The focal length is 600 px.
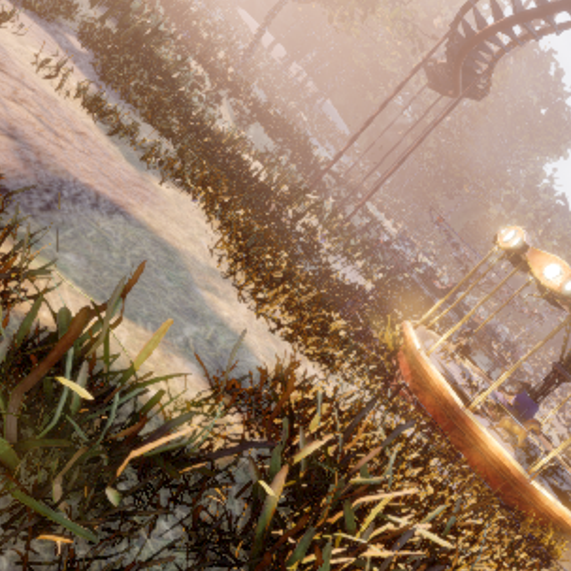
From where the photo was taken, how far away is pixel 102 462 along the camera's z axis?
12.1 ft

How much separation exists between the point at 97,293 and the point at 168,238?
2632 millimetres

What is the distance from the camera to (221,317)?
7.50 m

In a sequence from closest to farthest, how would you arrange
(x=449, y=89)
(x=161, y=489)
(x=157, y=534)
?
1. (x=157, y=534)
2. (x=161, y=489)
3. (x=449, y=89)

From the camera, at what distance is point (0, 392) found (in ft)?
11.2

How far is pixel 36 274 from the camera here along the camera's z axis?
491cm

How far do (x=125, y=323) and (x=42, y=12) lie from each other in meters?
9.84

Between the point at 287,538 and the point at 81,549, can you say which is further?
the point at 287,538

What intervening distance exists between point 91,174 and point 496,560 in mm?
7476

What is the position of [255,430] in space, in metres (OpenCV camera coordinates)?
(-0.27, 1.39, 5.60)

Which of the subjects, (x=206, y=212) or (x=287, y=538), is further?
(x=206, y=212)

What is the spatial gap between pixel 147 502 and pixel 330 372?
4.61m

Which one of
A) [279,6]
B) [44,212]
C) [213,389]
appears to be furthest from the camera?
[279,6]

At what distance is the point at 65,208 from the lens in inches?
267

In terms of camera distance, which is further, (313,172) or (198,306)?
(313,172)

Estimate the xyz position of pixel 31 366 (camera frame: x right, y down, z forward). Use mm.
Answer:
(-1591, 535, 3927)

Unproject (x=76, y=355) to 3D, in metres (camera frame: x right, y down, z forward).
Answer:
(-1.29, 0.46, 3.88)

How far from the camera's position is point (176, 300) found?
6.95m

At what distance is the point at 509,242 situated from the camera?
14653 mm

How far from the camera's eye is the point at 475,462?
13.3m

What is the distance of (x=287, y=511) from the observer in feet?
16.8

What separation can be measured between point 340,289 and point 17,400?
57.8 ft

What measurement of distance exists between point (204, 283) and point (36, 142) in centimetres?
257
